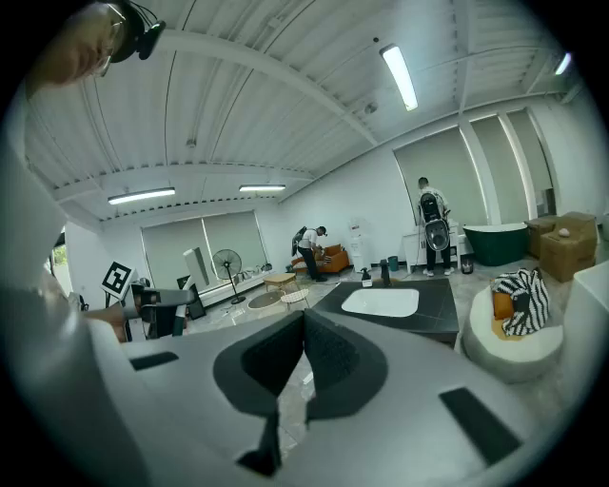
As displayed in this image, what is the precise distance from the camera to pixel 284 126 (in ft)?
5.708

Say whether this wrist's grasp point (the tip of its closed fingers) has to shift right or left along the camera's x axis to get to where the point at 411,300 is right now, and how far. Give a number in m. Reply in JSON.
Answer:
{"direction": "right", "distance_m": 0.611}

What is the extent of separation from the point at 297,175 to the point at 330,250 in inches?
84.94

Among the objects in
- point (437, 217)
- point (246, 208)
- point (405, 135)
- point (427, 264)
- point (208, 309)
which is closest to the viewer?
point (437, 217)

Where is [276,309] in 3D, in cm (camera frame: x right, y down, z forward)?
(-39.6, 95.4, 187.8)

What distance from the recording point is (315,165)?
10.929 feet

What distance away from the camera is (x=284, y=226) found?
205.15 inches

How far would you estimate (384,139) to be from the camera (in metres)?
2.295

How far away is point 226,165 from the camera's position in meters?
2.202

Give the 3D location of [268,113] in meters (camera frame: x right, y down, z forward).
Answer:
(-0.451, -1.614, 1.421)

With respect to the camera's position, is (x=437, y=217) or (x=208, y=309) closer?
(x=437, y=217)

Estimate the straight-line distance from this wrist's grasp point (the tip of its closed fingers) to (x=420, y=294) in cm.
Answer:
86.2

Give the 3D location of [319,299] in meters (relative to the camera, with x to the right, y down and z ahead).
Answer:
(0.267, 1.057, 2.516)

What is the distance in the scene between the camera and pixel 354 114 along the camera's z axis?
173.0 cm

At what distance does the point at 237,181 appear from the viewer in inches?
119.97

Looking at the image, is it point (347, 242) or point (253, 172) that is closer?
point (253, 172)

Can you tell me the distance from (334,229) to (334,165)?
165.7 centimetres

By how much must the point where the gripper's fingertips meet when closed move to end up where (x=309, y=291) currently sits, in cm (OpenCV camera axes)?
(11.5, 101.6, 285.9)

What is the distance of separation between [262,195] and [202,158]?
2753 millimetres

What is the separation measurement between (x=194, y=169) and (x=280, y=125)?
1.507 meters

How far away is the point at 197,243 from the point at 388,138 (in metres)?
5.245

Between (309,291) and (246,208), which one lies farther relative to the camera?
(246,208)

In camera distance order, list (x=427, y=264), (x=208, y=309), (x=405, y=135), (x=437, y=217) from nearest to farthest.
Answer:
(x=437, y=217), (x=427, y=264), (x=405, y=135), (x=208, y=309)

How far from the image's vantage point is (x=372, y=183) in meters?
2.929

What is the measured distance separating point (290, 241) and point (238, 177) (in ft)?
9.540

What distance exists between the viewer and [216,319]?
99.04 inches

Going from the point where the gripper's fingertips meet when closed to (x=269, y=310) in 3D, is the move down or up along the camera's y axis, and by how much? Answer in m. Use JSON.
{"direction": "down", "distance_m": 0.889}
